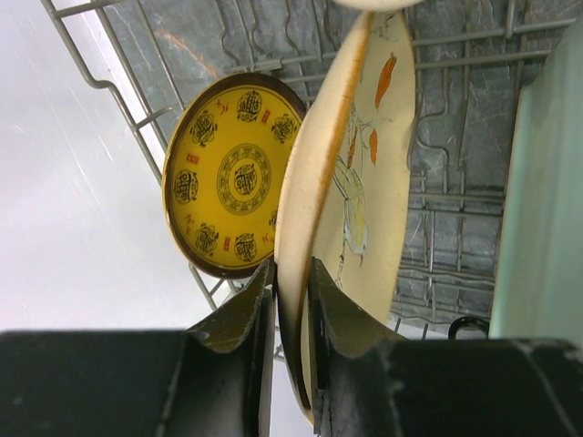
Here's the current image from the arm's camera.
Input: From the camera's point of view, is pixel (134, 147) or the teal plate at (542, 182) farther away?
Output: Pixel (134, 147) is the farther one.
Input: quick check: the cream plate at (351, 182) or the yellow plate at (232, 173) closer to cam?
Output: The cream plate sits closer.
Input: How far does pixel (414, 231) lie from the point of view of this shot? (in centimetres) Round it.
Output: I'd estimate 32 cm.
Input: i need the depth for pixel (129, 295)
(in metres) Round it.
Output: Looks like 0.43 m.
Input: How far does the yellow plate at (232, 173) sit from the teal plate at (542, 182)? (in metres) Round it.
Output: That's roughly 0.20 m.
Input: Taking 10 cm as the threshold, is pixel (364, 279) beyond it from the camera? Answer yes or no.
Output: yes
